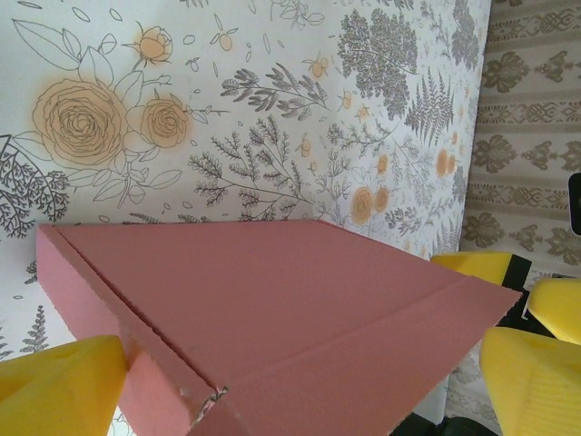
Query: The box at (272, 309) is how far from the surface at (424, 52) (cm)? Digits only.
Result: 40.3
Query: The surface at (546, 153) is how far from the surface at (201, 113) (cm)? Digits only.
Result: 60.1
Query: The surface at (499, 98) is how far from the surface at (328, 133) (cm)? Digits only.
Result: 48.1
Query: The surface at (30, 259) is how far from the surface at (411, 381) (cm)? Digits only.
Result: 16.5
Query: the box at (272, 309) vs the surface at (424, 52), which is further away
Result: surface at (424, 52)
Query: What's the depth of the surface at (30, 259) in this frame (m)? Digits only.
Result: 0.157
